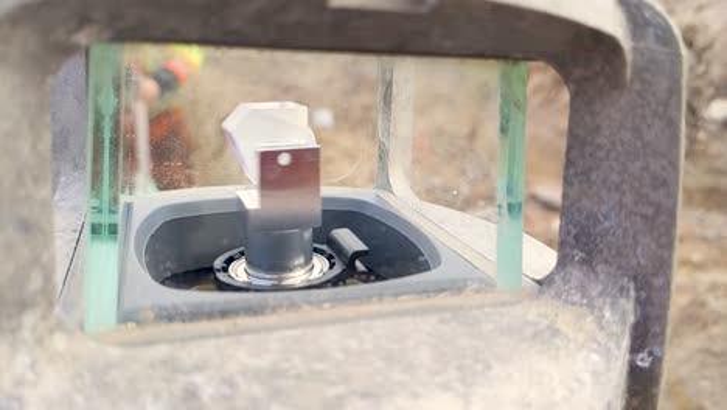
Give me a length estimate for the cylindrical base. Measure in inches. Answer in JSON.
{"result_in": 0.5}

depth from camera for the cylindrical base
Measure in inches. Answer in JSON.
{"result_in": 8.3}

